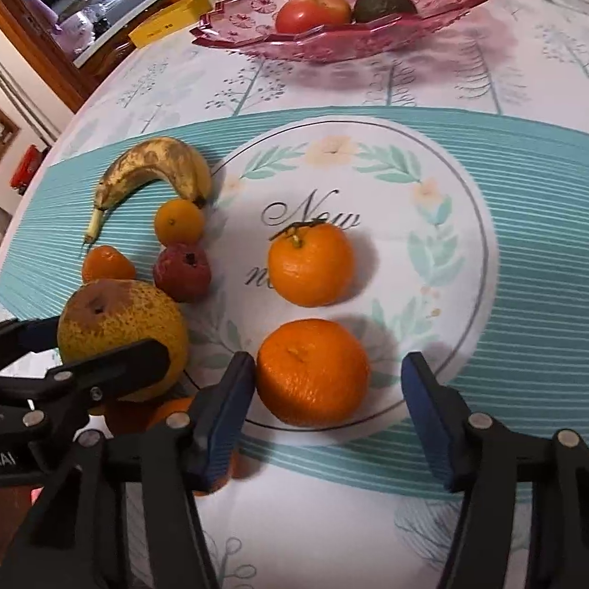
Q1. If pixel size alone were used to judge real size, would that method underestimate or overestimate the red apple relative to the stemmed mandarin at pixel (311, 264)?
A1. underestimate

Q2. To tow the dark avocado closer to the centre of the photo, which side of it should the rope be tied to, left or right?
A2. left

